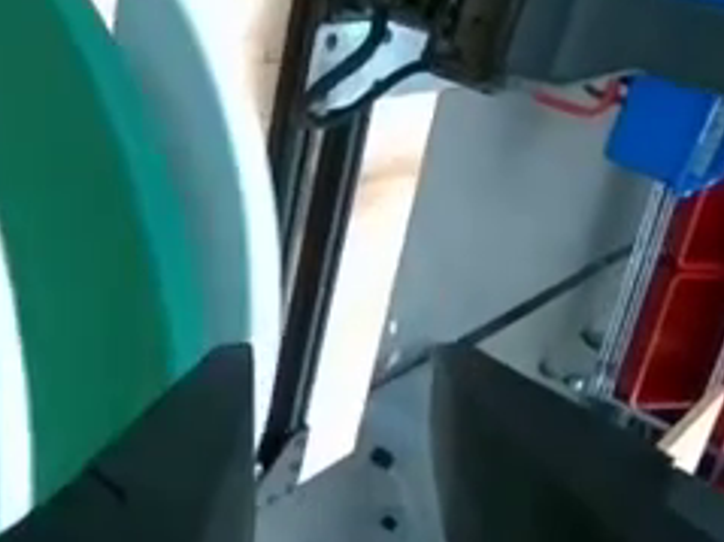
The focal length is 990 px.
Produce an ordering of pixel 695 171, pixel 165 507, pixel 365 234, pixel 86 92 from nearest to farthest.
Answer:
pixel 165 507, pixel 86 92, pixel 365 234, pixel 695 171

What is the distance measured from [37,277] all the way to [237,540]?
8.1 centimetres

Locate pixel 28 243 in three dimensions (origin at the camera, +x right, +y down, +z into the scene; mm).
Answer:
(-54, -4, 155)

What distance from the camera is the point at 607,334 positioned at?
3.849 metres

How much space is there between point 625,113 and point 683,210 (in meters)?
1.180

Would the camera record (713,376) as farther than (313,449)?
Yes

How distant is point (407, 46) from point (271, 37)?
8.1 centimetres

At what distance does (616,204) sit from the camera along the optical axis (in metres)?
3.731

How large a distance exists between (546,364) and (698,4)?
3.450 metres

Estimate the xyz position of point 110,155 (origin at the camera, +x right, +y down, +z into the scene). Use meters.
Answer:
(-0.039, -0.018, 0.148)

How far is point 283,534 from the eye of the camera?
8.779 ft

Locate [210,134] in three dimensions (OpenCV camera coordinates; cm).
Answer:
(-2.6, -2.3, 16.5)

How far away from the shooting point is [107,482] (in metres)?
0.070

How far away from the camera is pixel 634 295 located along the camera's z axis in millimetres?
3709

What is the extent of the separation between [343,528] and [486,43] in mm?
2682

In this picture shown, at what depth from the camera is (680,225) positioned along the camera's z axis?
139.59 inches

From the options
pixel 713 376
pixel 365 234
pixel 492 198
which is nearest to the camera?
pixel 365 234

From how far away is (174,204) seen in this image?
160 millimetres

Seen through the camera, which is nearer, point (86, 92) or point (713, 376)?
point (86, 92)

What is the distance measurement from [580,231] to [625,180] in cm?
30.1

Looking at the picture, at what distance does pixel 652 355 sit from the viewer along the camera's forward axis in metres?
3.703

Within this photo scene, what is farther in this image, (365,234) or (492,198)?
(492,198)

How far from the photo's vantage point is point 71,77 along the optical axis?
0.148m
